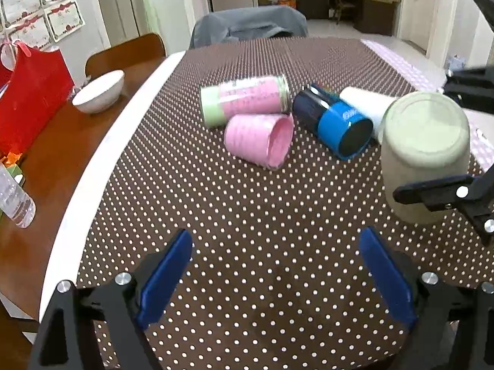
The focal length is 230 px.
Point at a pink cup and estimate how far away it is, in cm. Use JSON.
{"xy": [261, 140], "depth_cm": 26.5}
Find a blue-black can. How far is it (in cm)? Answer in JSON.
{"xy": [339, 126], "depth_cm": 27.1}
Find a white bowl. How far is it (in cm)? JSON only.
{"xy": [84, 102], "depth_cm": 41.6}
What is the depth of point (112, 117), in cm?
43.2
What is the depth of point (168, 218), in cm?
25.2
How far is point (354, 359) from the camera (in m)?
0.140
